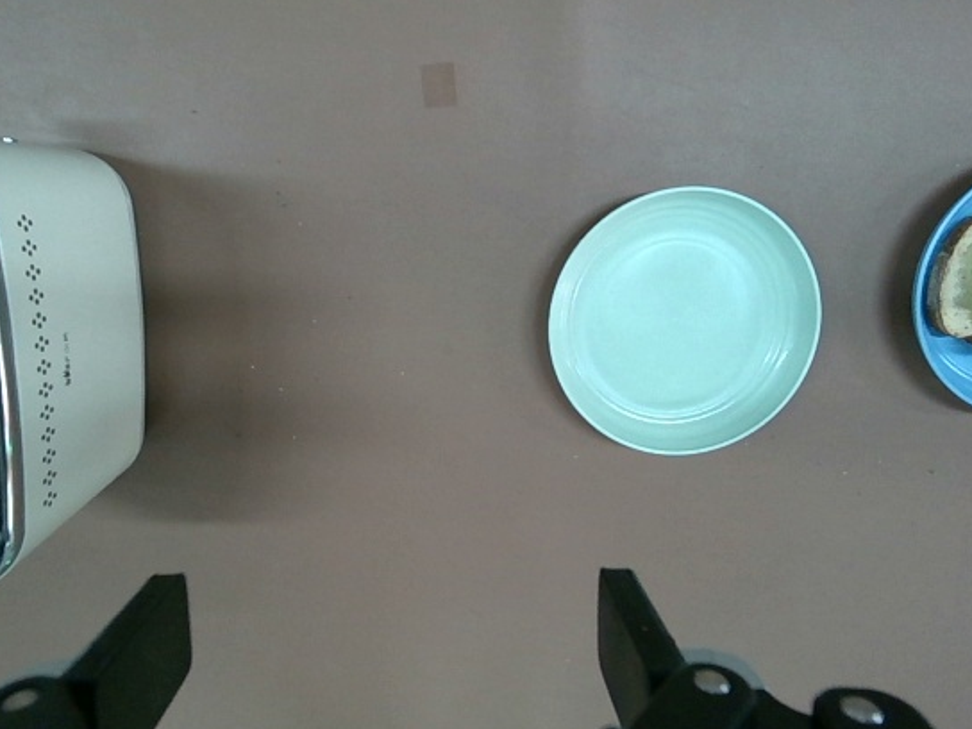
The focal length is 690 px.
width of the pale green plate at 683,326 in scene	19.7 centimeters
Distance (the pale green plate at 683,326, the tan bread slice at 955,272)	19.7 centimeters
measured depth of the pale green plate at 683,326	51.7 centimeters
